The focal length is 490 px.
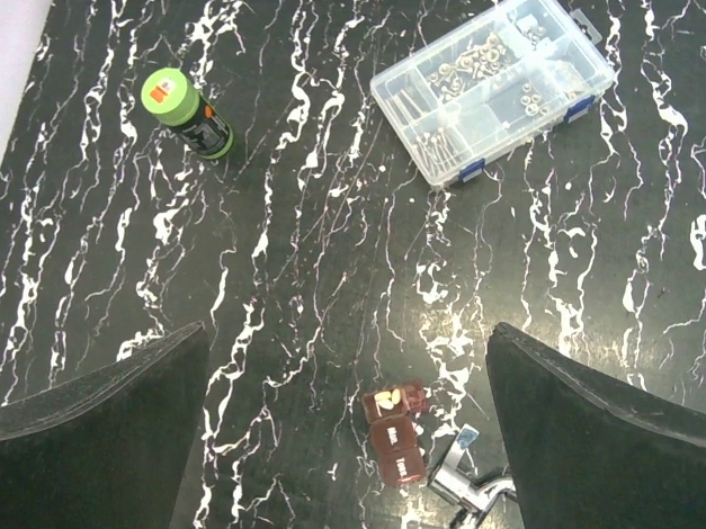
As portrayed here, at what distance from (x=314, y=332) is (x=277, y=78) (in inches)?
12.00

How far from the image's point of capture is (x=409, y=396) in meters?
0.46

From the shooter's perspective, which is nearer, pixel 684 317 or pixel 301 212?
pixel 684 317

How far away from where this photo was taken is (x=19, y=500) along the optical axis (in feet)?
0.21

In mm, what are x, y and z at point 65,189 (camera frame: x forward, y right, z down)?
(604, -357, -93)

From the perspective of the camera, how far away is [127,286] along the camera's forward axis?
0.56 metres

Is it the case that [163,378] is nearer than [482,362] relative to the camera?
Yes

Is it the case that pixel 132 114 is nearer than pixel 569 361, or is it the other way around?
pixel 569 361

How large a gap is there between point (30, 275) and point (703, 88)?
76.8 cm

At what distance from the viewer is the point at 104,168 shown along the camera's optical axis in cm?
60.0

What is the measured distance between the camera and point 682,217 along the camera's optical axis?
18.02 inches

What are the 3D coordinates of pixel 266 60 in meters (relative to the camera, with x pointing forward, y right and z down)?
(0.589, -0.104, -0.246)

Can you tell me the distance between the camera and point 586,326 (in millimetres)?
453

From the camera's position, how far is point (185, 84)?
0.47 metres

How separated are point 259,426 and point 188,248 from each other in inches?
8.37

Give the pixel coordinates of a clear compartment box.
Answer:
(492, 84)

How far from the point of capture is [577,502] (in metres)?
0.09

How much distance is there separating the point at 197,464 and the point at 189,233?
249 mm
